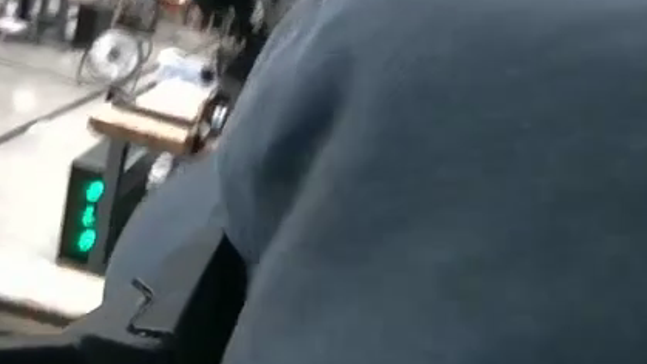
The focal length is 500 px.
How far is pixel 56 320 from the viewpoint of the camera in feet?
2.232

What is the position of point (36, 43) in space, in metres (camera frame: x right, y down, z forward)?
(-2.797, -1.344, 4.605)

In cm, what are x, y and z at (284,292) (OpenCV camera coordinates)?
(-0.5, 1.4, 6.2)

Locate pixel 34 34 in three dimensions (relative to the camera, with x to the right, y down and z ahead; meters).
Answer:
(-2.735, -1.395, 4.473)

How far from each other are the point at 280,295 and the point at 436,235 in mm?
21

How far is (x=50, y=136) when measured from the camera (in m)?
3.322

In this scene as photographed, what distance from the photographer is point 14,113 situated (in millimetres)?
3457

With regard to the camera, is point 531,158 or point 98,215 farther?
point 98,215

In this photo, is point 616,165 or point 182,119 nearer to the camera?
point 616,165

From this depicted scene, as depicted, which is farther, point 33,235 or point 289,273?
point 33,235

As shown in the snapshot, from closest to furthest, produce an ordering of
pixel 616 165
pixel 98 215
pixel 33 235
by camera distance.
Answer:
pixel 616 165, pixel 98 215, pixel 33 235

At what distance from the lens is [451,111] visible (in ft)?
0.192

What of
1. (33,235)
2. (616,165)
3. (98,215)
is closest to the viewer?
(616,165)

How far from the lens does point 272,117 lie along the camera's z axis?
0.072 meters

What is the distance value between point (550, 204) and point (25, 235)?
2.645m

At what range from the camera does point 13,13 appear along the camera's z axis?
14.409ft

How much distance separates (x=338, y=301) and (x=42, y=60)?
5324 millimetres

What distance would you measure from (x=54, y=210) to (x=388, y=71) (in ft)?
9.349

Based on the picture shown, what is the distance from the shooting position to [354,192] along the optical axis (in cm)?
6.2

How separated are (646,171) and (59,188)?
309.8cm

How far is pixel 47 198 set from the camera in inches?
102.85

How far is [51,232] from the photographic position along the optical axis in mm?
2352

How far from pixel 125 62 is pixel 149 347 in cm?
423.9
